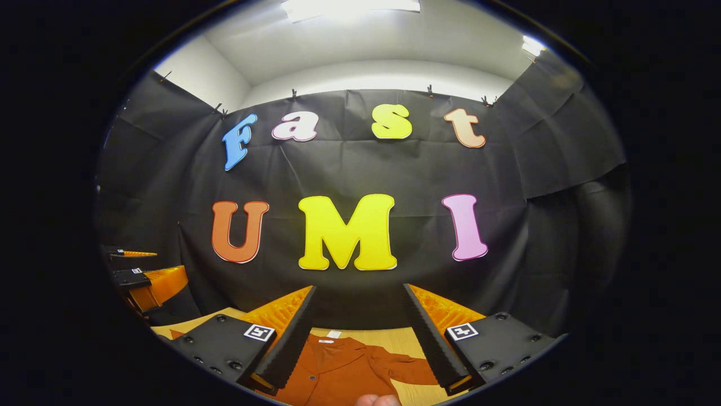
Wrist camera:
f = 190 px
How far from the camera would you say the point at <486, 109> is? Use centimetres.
~75.7 centimetres
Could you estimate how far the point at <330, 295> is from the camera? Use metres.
~0.590 metres
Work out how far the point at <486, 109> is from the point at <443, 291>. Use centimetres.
~119.3 centimetres
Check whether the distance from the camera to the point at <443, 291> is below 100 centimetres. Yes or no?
yes
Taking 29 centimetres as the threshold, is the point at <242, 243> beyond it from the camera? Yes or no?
yes
